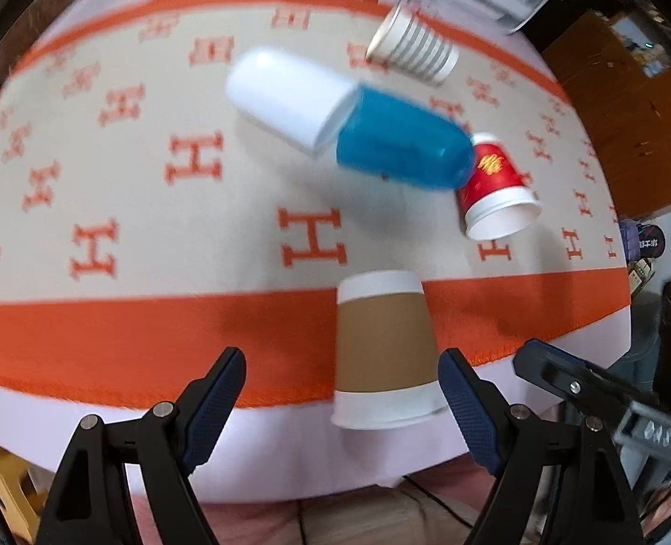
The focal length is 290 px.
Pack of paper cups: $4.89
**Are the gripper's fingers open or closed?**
The gripper is open.

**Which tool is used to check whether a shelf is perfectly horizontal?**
A spirit level

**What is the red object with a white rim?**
A paper cup

**Distance of the orange-banded tablecloth near <106, 334> from the lens? Give it in centimetres. Number only.**
15.3

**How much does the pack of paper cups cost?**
$4.89

**11 cm: is the brown-sleeved paper cup near <384, 350> farther than that from the camera? (yes/no)**
yes

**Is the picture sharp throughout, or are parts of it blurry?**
Parts are blurry

